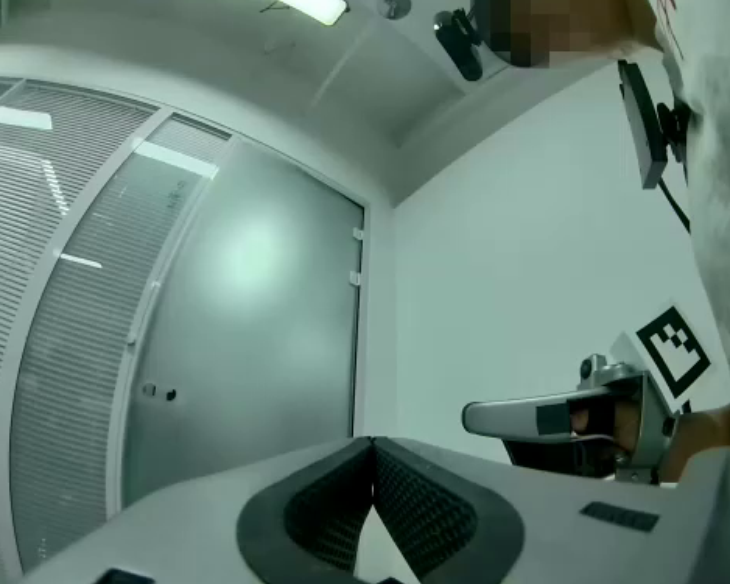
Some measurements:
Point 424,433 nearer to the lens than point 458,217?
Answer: Yes
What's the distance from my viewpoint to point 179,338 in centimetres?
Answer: 65.2 cm
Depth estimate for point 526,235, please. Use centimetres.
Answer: 86.9 cm
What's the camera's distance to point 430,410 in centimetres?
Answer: 91.1 cm
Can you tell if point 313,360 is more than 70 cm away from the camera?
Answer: Yes
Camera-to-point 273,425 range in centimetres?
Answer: 72.0 cm
